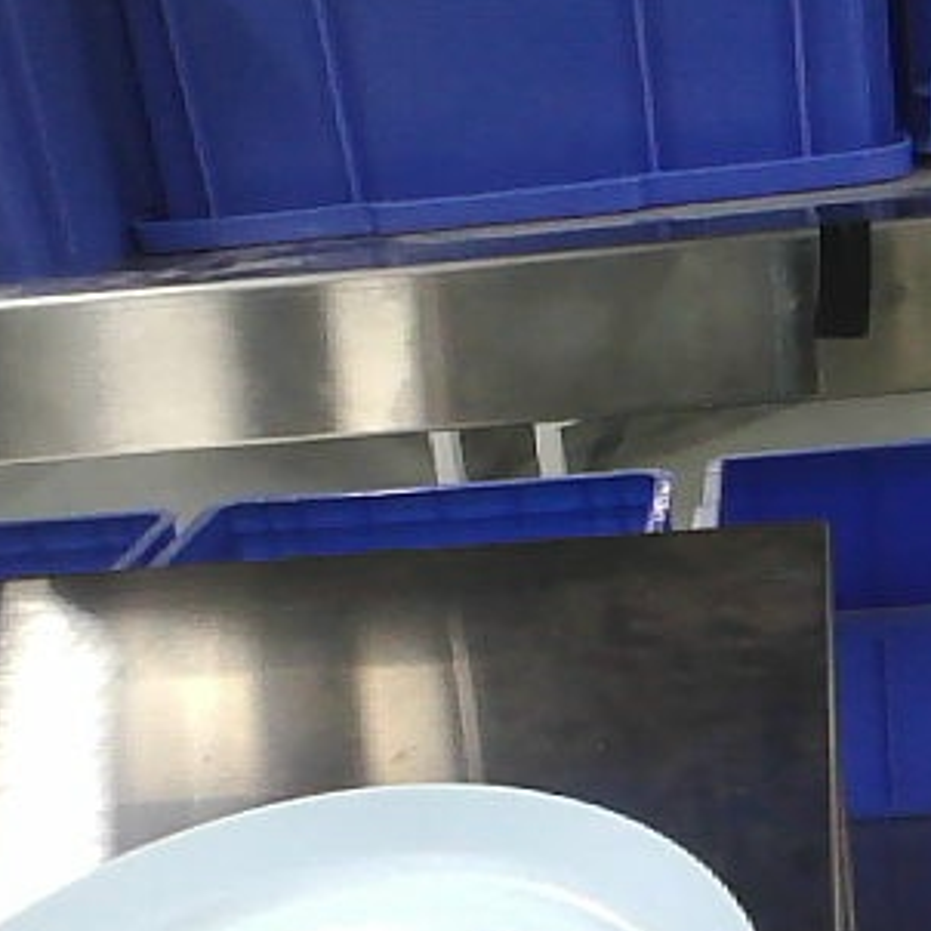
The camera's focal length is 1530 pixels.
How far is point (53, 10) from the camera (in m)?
0.59
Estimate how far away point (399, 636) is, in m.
0.51
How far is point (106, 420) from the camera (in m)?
0.56
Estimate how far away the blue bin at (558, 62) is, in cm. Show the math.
Real size ≈ 30.0 cm
Edge pixels: (150, 97), (887, 35)
Size in the image = √((887 - 150)² + (97 - 35)²) = 740 px
Distance = focal length · real size / size in the image = 1530 · 30.0 / 740 = 62.0 cm
